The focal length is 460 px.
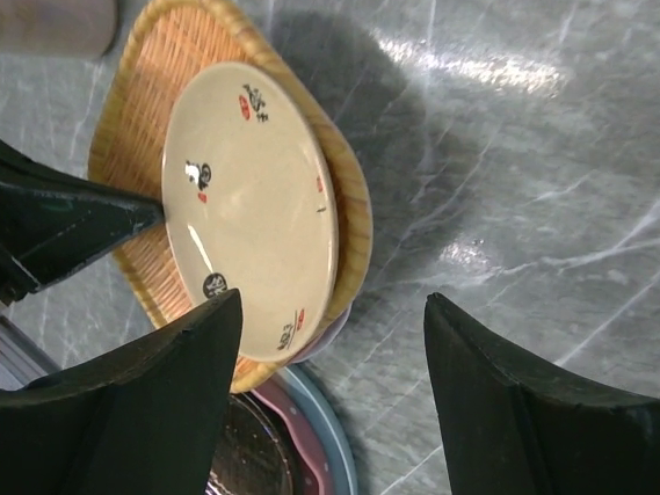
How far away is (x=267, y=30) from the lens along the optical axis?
0.288 m

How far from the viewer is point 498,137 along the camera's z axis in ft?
0.735

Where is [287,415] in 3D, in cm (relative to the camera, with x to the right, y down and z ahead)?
(-3.0, 11.8, 32.1)

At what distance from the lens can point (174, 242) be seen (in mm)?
291

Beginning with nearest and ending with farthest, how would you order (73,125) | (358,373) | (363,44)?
1. (363,44)
2. (358,373)
3. (73,125)

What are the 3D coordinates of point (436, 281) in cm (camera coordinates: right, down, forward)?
(6.2, 2.0, 26.4)

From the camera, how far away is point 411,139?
0.251 metres

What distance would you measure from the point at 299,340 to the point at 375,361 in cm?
10.7

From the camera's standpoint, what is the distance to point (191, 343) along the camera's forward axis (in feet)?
0.341

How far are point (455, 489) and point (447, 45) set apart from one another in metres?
0.203

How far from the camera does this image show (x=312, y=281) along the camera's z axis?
0.212 m

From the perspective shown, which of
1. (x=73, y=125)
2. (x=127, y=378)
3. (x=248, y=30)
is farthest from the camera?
(x=73, y=125)

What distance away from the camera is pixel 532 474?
0.196 feet

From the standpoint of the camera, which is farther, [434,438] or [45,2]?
[45,2]

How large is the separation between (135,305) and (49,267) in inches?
8.04

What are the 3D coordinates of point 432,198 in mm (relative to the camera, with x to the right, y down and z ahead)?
(57, -27, 253)

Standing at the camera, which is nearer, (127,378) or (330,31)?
(127,378)

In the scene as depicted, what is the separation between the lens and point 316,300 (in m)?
0.207

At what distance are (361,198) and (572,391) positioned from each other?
0.134 metres

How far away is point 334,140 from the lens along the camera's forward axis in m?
0.194

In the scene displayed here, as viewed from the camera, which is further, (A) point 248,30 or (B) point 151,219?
(B) point 151,219

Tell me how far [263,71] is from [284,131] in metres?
0.030

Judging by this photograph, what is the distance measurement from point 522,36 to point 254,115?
131 millimetres
